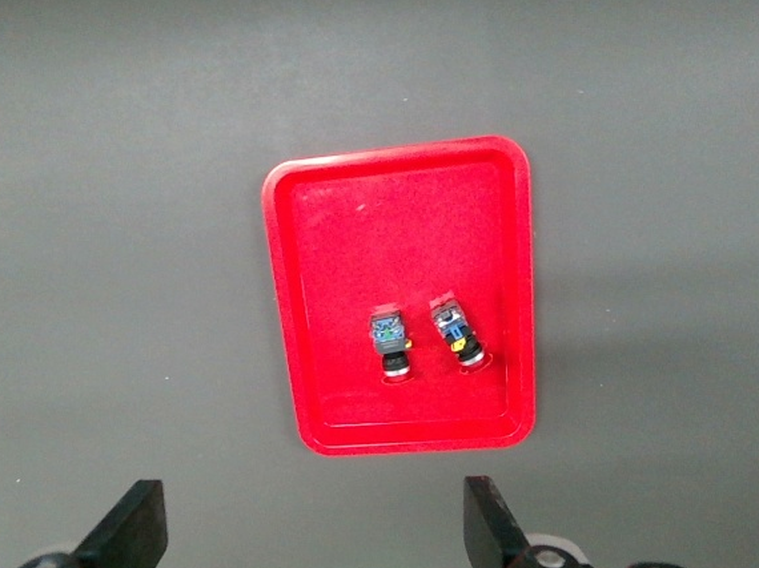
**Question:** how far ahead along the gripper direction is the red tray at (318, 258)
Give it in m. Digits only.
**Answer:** 0.410

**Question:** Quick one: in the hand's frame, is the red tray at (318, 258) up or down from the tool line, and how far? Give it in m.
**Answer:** 0.090 up

